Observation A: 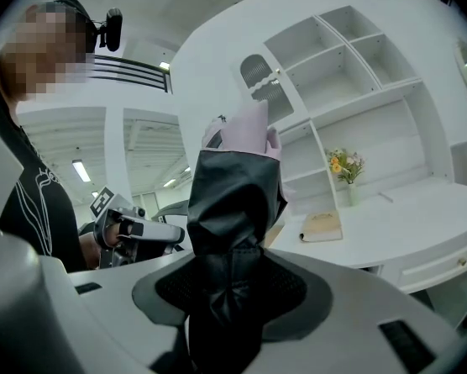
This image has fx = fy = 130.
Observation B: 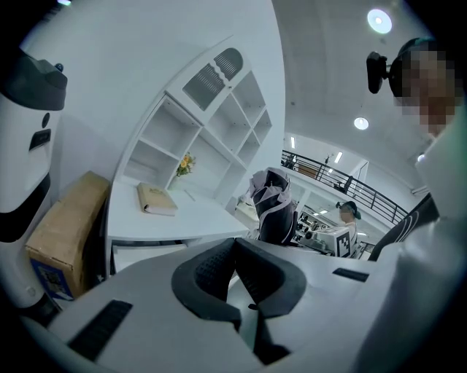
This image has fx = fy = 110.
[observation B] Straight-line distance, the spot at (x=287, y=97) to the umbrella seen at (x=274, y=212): 234 inches.
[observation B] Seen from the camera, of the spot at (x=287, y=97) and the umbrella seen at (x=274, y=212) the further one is the spot at (x=287, y=97).
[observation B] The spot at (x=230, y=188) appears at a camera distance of 51 inches.
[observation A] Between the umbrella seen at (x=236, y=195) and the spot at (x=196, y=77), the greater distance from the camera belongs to the spot at (x=196, y=77).
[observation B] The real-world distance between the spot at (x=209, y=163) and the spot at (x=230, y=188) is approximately 15 inches.
